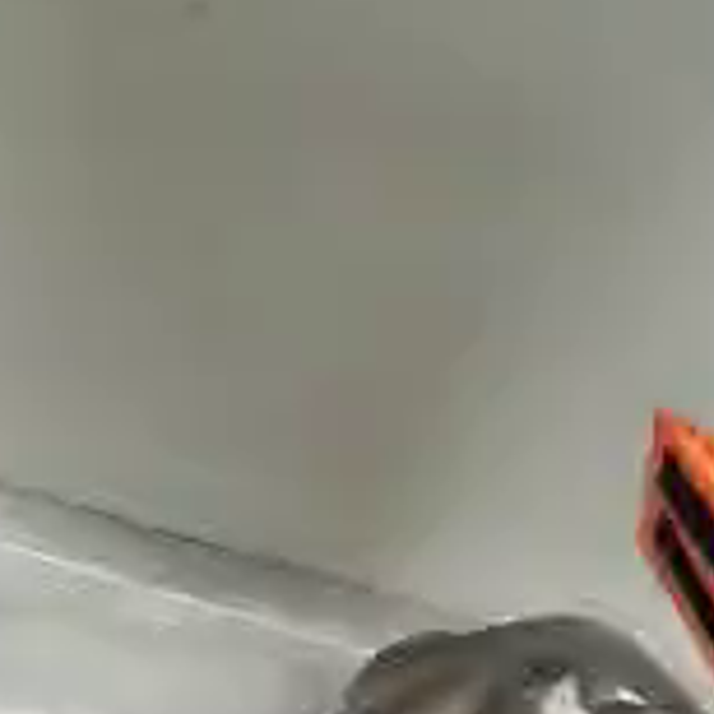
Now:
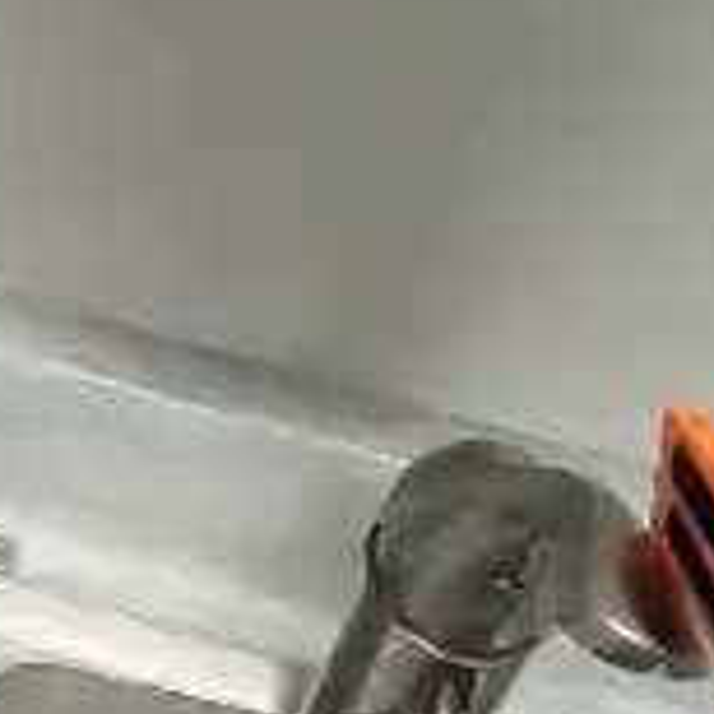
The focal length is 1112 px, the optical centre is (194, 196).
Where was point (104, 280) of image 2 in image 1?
[77, 466]
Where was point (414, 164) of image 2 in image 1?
[373, 357]
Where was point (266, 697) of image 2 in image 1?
out of view
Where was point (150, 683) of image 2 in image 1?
out of view
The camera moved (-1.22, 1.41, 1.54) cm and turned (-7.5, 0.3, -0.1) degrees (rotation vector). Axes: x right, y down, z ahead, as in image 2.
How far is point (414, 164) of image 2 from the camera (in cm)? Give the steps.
Same point in image 1: (373, 357)
Lens distortion: small
Without the rotation = (373, 357) rotated by (7.5, -0.3, 0.1) degrees = (365, 211)
Parallax in x = 365 - 414 = -49 px
Pixels from centre = 365 - 194 = 171 px
Depth = (focal length · move right - pixels from centre · move ahead) / parallax = (1112 · (-1.22) - 171 · 1.54) / (-49) = (-1356.64 - 263.34) / (-49) = -1619.98 / (-49) = 33.1 cm
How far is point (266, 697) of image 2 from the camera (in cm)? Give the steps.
Same point in image 1: out of view, so can't triangulate
Depth by eye ≈ 40.8 cm
